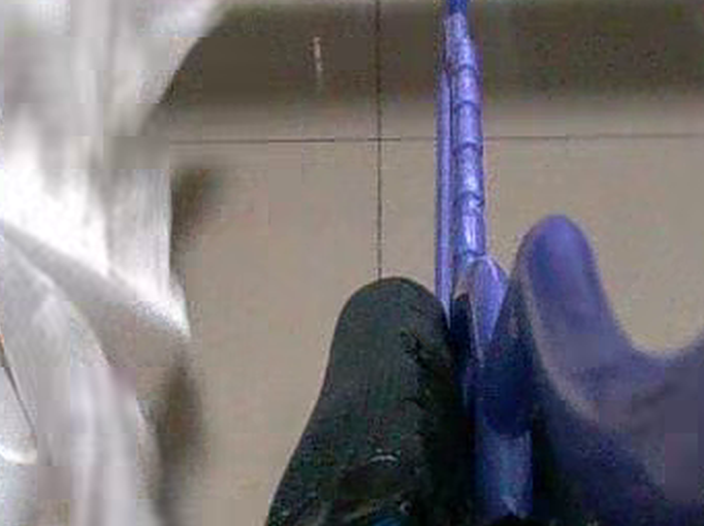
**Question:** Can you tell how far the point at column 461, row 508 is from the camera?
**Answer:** 6 centimetres.

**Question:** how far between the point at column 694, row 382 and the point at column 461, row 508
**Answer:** 2 centimetres.

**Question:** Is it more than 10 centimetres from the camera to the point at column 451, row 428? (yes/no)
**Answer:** No.

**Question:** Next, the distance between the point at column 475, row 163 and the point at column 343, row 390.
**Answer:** 6 centimetres.

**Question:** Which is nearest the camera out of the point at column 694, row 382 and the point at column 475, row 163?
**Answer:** The point at column 694, row 382.

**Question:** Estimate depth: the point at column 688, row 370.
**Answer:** 6 centimetres.

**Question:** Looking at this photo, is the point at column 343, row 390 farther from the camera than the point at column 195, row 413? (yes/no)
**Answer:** No.

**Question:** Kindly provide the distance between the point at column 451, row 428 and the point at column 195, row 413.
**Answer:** 89 centimetres.

